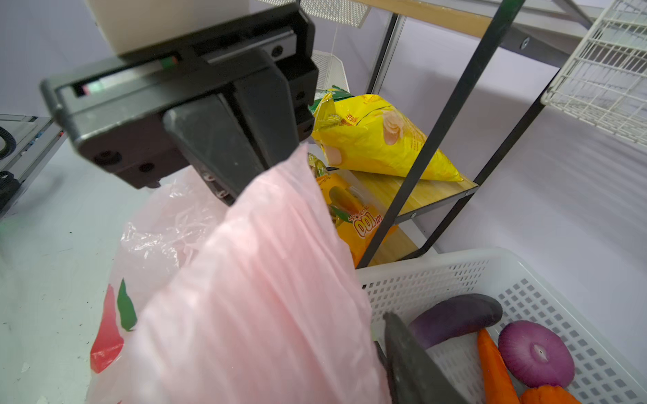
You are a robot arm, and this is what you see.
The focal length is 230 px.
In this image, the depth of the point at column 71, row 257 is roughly 31 cm.
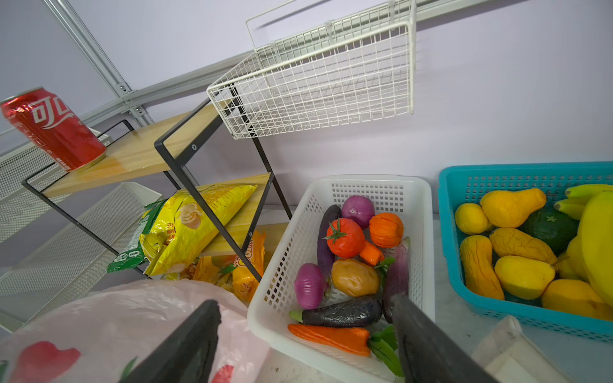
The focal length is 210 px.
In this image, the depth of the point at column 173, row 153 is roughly 27 cm.
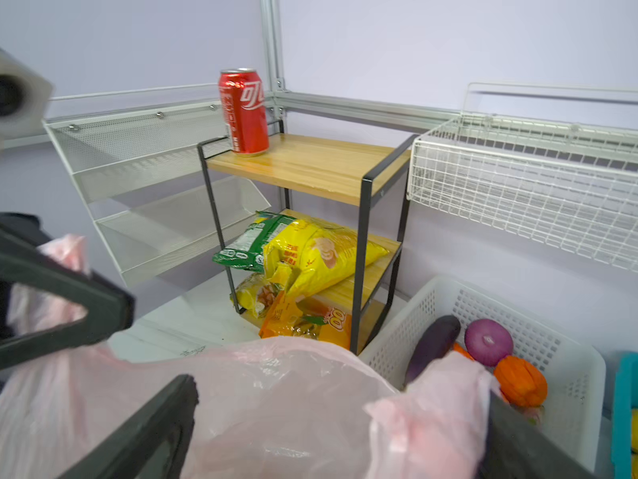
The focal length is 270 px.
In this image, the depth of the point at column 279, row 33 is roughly 65 cm.
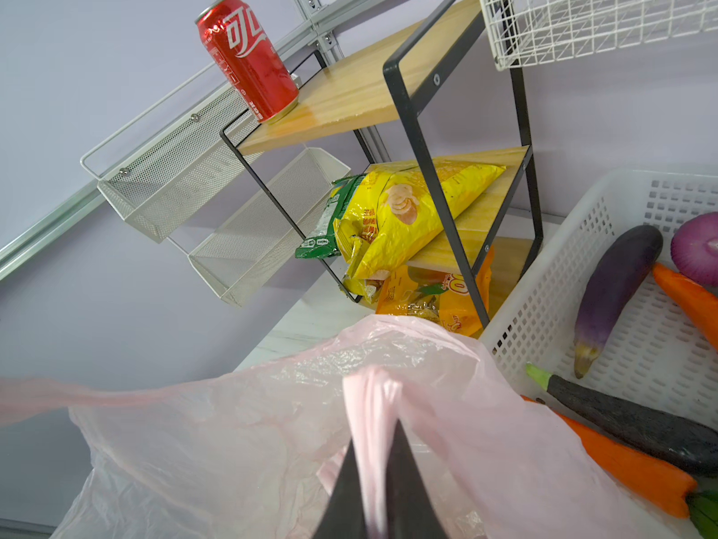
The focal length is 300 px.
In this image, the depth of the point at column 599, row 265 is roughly 37 cm.
